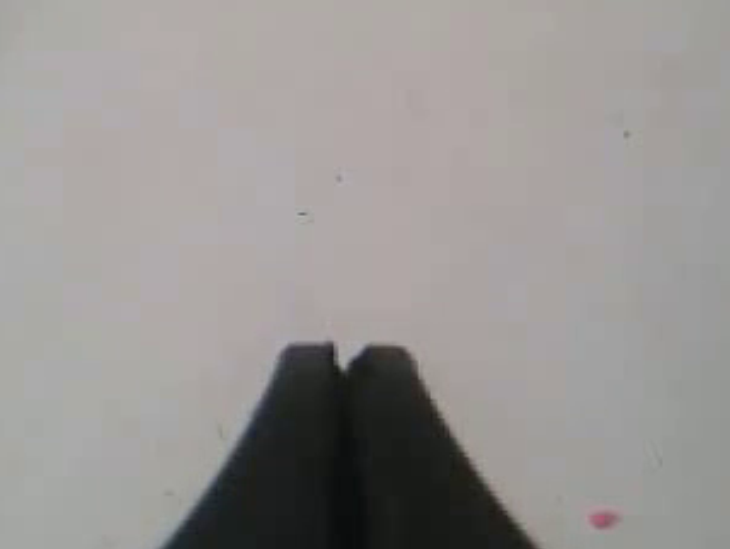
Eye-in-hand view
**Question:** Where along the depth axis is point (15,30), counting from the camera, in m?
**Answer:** 0.351 metres

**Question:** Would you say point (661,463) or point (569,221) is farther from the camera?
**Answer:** Point (569,221)

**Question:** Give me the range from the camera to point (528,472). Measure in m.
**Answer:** 0.222 metres

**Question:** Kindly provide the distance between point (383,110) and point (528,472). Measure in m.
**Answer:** 0.107 metres

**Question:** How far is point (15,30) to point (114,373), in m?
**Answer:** 0.144 metres

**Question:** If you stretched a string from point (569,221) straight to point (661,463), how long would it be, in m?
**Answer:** 0.060 metres

